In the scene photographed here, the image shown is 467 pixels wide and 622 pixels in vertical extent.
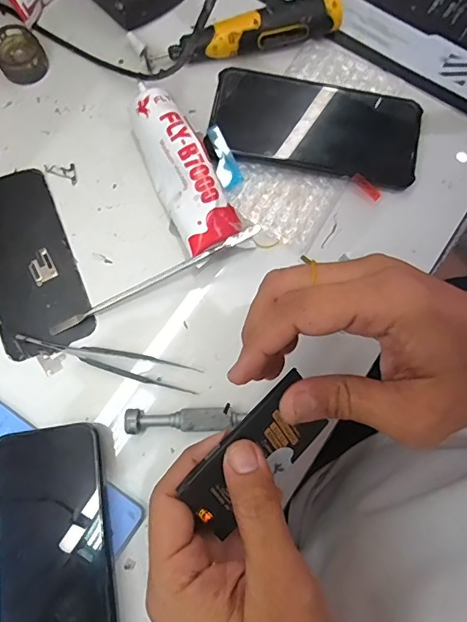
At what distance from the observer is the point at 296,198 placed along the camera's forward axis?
0.358 m

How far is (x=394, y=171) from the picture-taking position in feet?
1.183

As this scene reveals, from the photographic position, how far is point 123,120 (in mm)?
372

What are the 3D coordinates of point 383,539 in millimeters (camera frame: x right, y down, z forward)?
(103, 158, 310)

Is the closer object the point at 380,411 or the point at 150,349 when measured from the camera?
the point at 380,411

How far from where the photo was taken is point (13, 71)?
1.237ft

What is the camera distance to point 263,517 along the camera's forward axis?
202mm

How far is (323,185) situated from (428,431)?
0.726 feet

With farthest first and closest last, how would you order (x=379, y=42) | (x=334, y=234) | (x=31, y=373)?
(x=379, y=42) → (x=334, y=234) → (x=31, y=373)

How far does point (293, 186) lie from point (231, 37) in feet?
0.436

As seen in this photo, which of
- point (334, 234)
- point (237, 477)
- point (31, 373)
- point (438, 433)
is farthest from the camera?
point (334, 234)

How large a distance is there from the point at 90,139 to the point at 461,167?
298 millimetres

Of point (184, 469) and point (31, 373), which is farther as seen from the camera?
point (31, 373)

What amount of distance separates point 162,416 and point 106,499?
6.4 cm

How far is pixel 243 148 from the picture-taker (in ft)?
1.175

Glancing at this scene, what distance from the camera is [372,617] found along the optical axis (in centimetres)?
28.5

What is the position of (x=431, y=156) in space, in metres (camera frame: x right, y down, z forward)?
(0.158, -0.123, 0.370)

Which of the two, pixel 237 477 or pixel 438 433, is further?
pixel 237 477

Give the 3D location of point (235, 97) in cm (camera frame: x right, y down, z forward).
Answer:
(0.1, -17.2, 37.0)

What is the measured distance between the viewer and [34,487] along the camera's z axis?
0.288 metres

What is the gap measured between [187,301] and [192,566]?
0.613 ft

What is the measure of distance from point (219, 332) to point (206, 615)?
188 mm

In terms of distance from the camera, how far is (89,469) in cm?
28.9
